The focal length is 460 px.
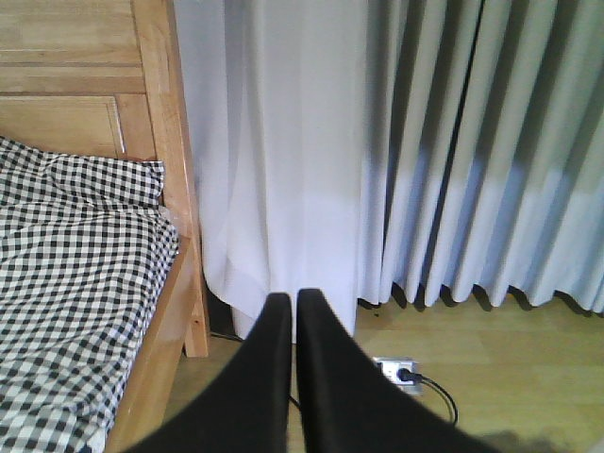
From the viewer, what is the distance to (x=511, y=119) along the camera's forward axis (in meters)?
1.177

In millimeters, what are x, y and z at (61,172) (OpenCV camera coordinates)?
(-473, -74, 965)

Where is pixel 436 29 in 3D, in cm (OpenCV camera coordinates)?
(32.5, -40.5, 106.9)

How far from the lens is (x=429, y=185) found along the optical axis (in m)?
1.266

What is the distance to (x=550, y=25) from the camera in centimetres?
107.8

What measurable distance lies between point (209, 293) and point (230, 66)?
61.7cm

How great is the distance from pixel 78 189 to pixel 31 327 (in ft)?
1.207

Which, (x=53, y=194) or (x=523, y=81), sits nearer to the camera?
(x=53, y=194)

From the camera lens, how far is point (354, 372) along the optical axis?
81 mm

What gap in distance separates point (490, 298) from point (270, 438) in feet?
5.122

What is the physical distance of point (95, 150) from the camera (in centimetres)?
101.2

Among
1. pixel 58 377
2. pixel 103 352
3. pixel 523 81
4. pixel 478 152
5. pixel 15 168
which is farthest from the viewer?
pixel 478 152

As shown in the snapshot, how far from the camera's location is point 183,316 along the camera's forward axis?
1052 mm

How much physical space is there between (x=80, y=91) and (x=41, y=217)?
26.7 centimetres

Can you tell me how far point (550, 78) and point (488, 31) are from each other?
0.231m

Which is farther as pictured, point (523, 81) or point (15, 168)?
point (523, 81)

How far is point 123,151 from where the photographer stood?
3.320 feet

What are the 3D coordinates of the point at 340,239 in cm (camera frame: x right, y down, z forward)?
(12.0, 7.9, 118.4)

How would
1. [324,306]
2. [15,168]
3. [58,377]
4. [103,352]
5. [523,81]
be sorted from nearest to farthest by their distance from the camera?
[324,306]
[58,377]
[103,352]
[15,168]
[523,81]

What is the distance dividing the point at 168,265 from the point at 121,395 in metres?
0.316

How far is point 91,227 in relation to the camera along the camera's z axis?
0.856 metres

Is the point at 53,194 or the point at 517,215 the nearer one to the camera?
the point at 53,194

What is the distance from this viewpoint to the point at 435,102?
119.4 centimetres
